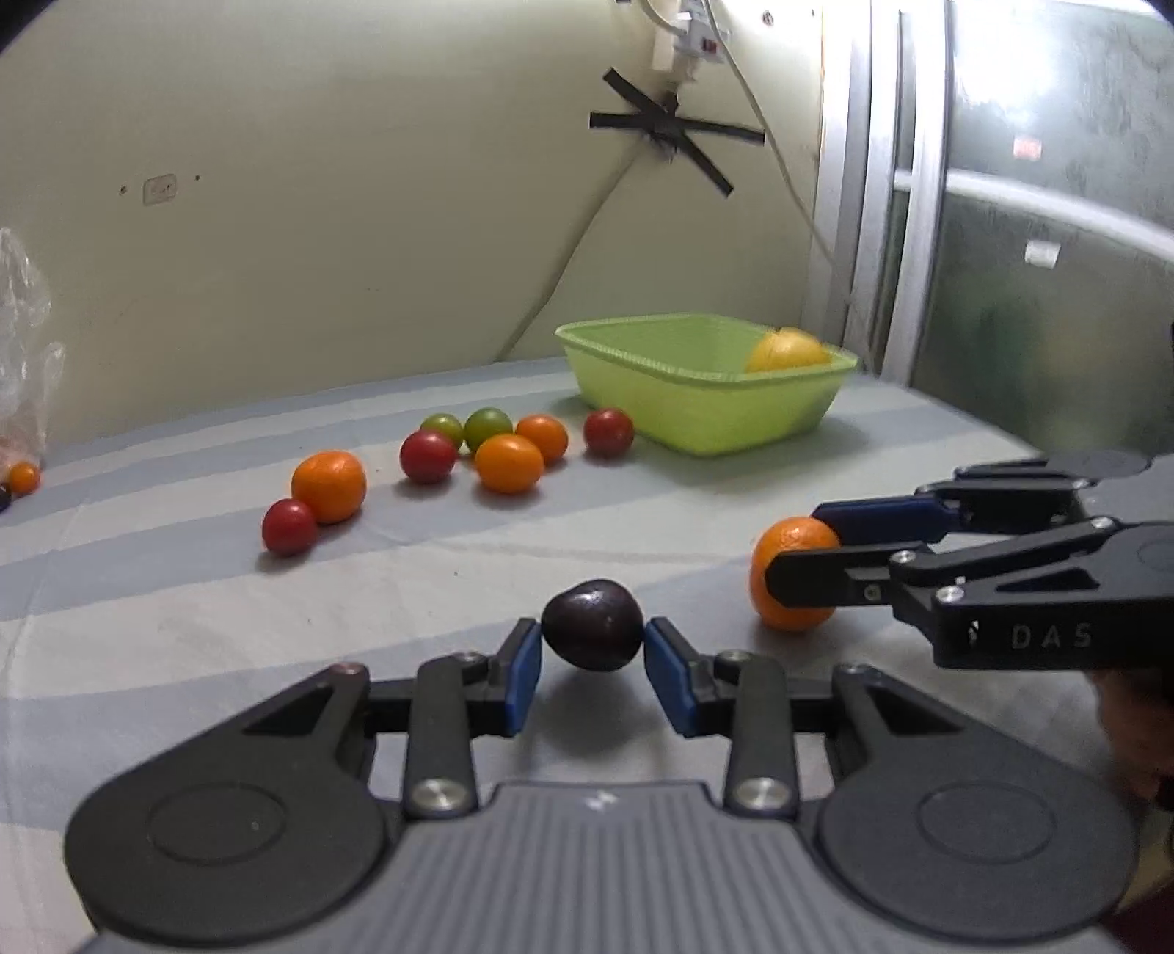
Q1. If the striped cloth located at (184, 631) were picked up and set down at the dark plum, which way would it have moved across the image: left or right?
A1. right

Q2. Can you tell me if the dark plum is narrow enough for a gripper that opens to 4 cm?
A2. yes

